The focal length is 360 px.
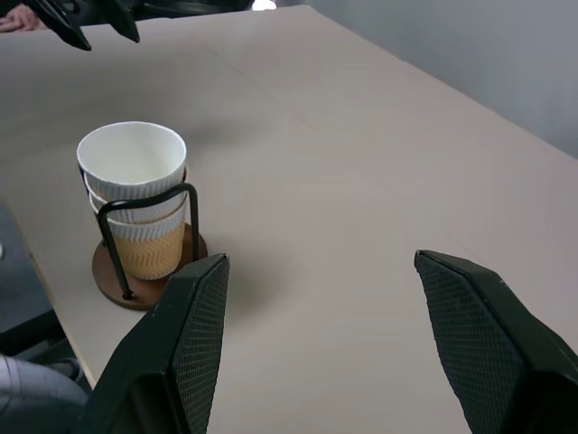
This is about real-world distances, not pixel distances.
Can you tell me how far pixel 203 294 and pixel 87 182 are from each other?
0.207 metres

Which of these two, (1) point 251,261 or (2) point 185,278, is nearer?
(2) point 185,278

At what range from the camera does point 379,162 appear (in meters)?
0.501

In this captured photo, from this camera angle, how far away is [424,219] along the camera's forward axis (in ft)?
1.444

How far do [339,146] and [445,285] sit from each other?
43.9 centimetres

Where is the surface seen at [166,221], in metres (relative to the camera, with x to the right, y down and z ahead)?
(-0.083, 0.003, 0.263)

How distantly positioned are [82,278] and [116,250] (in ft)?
0.258

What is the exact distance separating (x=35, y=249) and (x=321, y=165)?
33.0 cm

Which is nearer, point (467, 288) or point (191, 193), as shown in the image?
point (467, 288)

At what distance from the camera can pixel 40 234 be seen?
13.63 inches

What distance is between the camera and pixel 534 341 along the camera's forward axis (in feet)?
0.204

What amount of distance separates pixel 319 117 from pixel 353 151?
0.283 ft

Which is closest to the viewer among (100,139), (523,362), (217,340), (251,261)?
(523,362)

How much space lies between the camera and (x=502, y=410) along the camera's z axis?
0.065 m

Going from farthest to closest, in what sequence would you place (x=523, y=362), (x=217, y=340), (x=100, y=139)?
(x=100, y=139) > (x=217, y=340) > (x=523, y=362)

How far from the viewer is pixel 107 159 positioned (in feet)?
0.850

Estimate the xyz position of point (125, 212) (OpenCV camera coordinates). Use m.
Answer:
(-0.104, -0.004, 0.242)

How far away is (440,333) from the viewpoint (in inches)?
3.56

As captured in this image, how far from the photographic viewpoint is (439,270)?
0.294 ft

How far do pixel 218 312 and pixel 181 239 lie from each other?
0.220 m

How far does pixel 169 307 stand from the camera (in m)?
0.071

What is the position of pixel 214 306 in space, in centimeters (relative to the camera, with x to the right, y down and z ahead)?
(-1.6, 2.1, 8.6)
